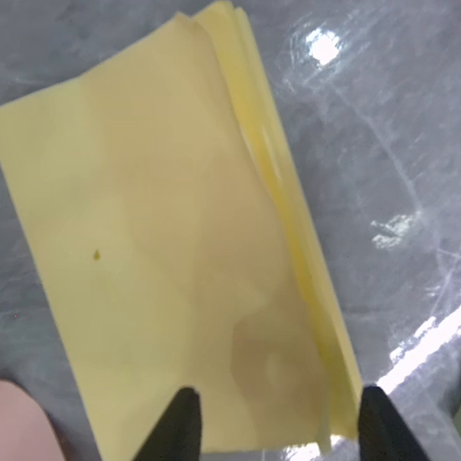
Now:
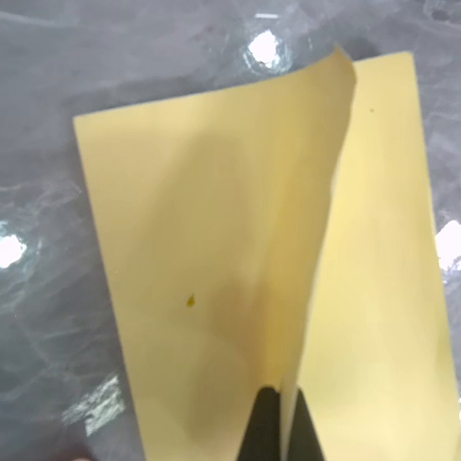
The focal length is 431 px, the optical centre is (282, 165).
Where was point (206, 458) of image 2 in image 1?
[103, 381]
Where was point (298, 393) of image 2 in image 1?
moved
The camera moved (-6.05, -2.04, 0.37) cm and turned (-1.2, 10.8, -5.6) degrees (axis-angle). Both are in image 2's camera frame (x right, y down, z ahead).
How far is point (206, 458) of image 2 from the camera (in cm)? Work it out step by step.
Same point in image 1: (103, 381)
Lens distortion: small, but non-square pixels can throw off triangulation
Depth ~ 11.0 cm
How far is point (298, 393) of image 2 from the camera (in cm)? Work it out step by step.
Same point in image 1: it moved, so can't triangulate
Depth ~ 9.3 cm
